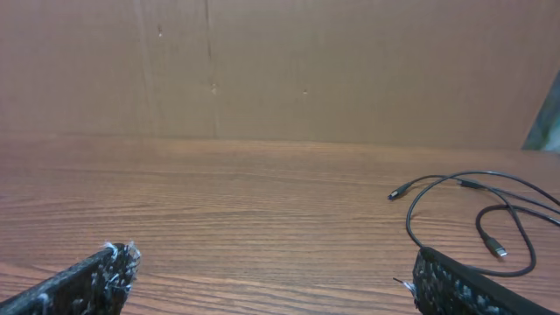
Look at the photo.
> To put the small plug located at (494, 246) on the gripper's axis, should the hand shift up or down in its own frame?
down
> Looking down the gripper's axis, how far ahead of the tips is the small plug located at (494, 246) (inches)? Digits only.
7.6
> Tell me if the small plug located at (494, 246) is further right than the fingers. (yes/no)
yes
